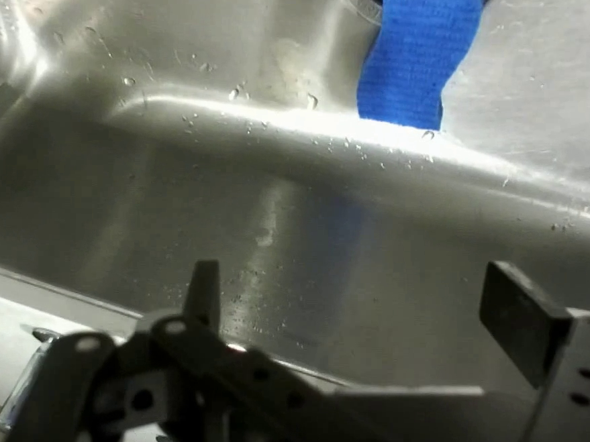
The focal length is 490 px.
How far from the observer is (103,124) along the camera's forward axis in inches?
17.35

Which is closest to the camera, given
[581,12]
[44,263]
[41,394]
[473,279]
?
[41,394]

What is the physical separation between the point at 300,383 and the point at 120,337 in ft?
1.028

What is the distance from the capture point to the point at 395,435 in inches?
3.37

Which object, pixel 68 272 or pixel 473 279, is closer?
pixel 68 272

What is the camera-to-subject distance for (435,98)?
1.273ft

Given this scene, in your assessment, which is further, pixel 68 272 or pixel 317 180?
pixel 317 180

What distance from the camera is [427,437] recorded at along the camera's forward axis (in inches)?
3.40

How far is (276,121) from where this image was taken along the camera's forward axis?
0.463 meters

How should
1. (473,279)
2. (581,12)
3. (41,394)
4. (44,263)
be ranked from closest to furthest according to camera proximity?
(41,394)
(581,12)
(44,263)
(473,279)

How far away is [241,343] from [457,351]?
17.2cm

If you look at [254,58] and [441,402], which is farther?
[254,58]

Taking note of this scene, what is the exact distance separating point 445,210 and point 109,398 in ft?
1.303

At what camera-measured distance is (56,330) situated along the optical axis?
40.0 cm

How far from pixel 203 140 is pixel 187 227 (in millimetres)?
90

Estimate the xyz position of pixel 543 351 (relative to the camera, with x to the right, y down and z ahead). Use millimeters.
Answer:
(64, 34, 133)

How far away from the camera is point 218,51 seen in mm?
420

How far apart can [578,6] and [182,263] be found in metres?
0.335

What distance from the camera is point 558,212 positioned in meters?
0.473

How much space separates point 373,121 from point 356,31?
9.3cm

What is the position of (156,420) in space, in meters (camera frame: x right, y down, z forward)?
(-0.033, 0.048, 0.115)

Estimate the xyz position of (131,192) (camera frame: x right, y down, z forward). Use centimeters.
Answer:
(-14.2, -2.5, 41.9)

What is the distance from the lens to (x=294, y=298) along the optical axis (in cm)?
40.1
